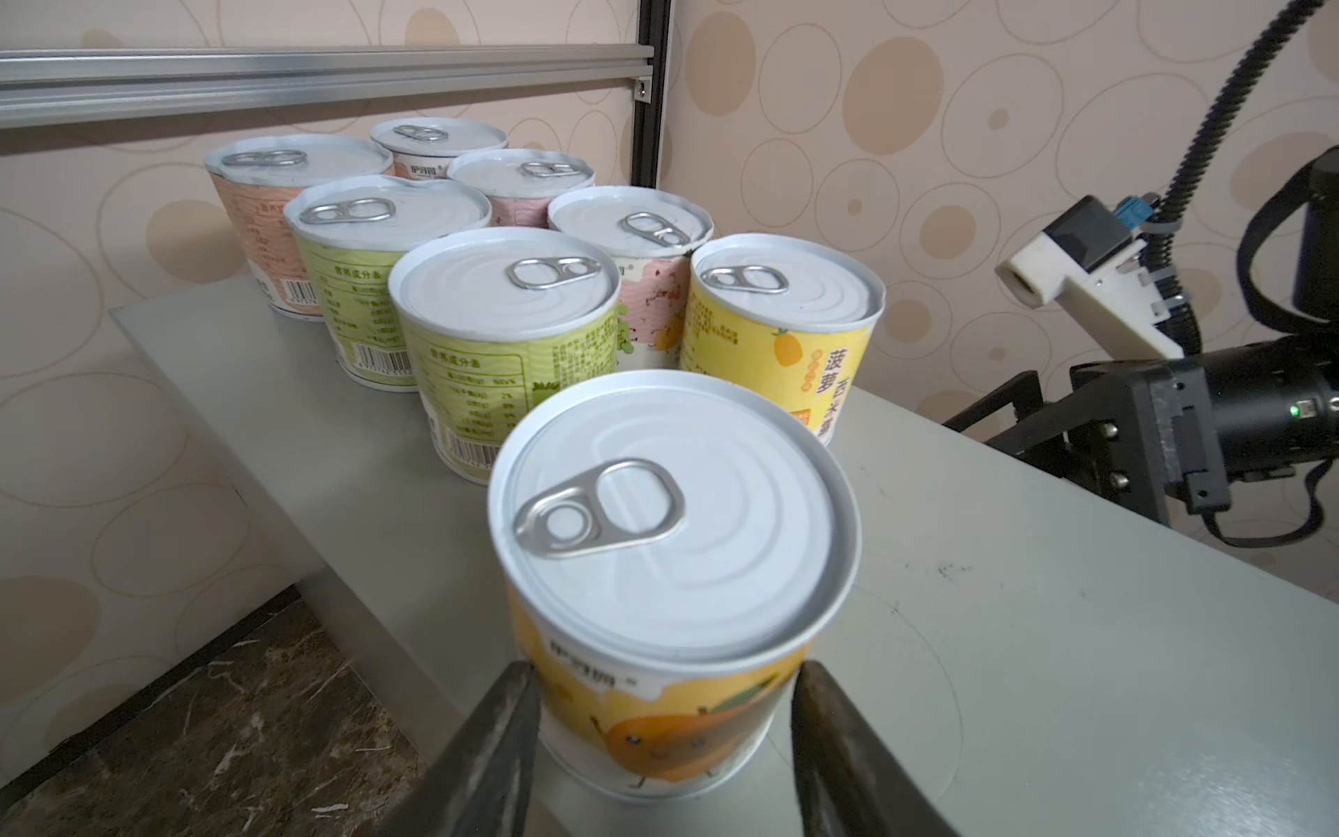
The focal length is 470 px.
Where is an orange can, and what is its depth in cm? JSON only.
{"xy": [674, 552], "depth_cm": 8.1}
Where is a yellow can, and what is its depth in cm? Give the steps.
Pixel: (790, 319)
Edge pixels: (689, 288), (861, 359)
Span in pixels = sqrt((861 - 689)**2 + (359 - 288)**2) = 186 px
Physical span ~ 6.7 cm
Depth = focal length * physical span / span in pixels = 470 * 6.7 / 186 = 16.9 cm
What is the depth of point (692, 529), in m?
0.085
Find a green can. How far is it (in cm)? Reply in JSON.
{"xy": [499, 319], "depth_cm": 14.3}
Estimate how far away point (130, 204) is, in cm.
31.8
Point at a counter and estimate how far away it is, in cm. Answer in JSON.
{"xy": [1050, 653], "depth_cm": 14.5}
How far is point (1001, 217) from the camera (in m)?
0.525
